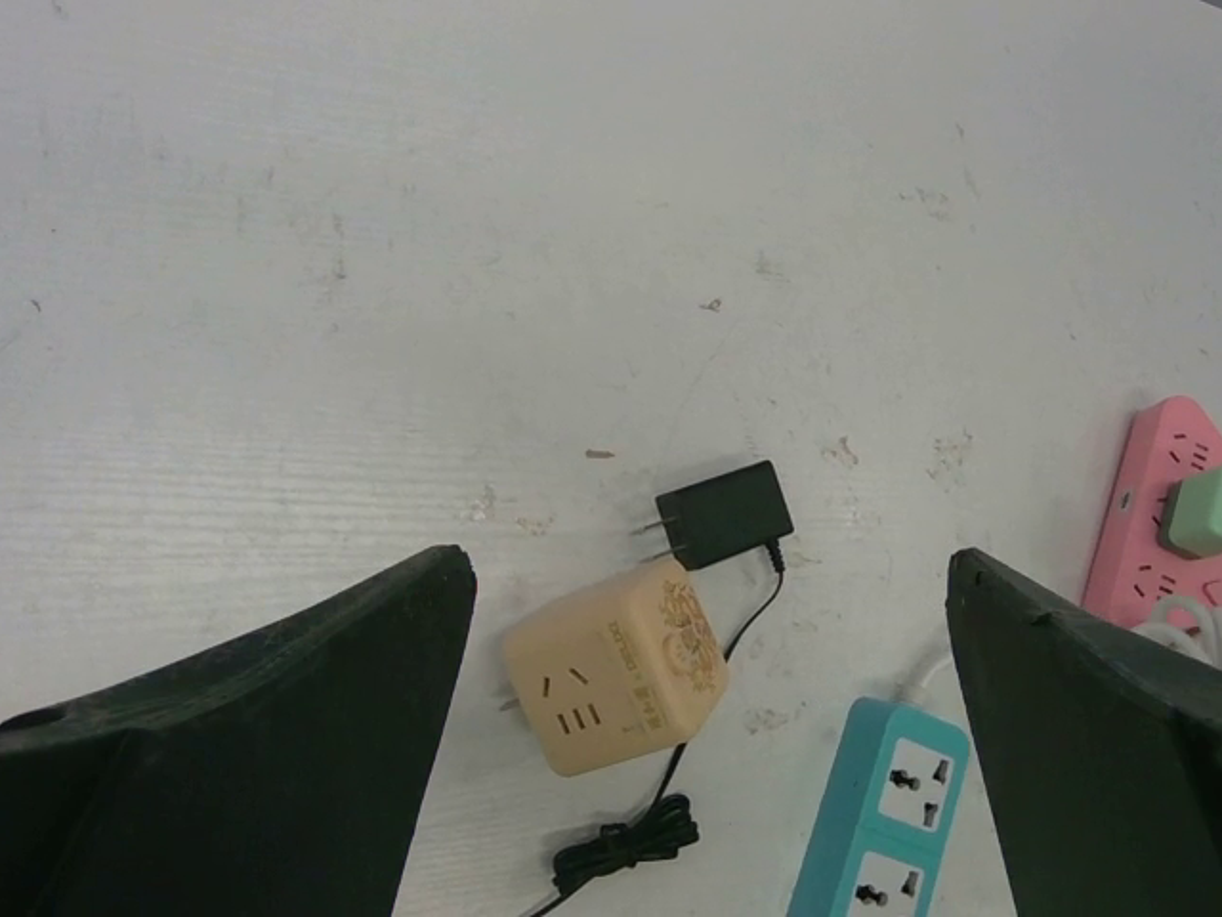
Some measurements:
depth check: the black adapter at x=724, y=514 vs the green plug at x=1213, y=507, which is farther
Answer:
the green plug
How far back from the lens is the tan plug at x=611, y=658 (centimetres)?
Answer:
about 27.7 cm
The length of the black adapter at x=724, y=514 is what (centimetres)?
Answer:
about 5.5 cm
Would the black adapter at x=724, y=514 make it through a 2 cm-wide passage?
Answer:
no
